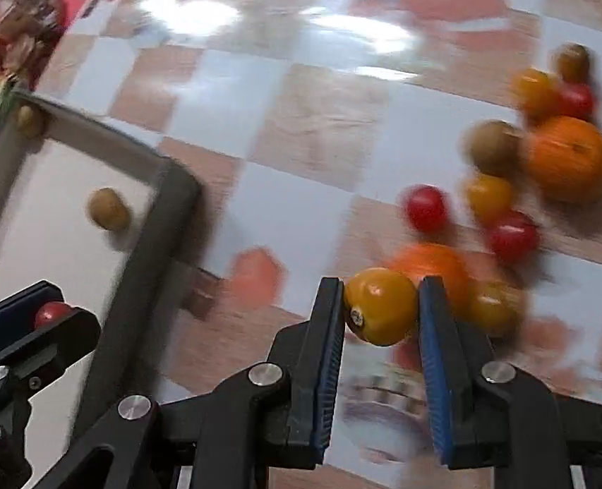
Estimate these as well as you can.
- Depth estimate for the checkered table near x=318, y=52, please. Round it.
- Approx. 23 cm.
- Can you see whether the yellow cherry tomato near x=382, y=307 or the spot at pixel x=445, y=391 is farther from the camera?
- The yellow cherry tomato near x=382, y=307.
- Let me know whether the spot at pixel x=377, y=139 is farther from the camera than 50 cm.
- No.
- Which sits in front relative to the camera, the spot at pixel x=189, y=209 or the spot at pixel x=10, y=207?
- The spot at pixel x=189, y=209.
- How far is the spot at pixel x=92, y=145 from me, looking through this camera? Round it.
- Approx. 28 cm.
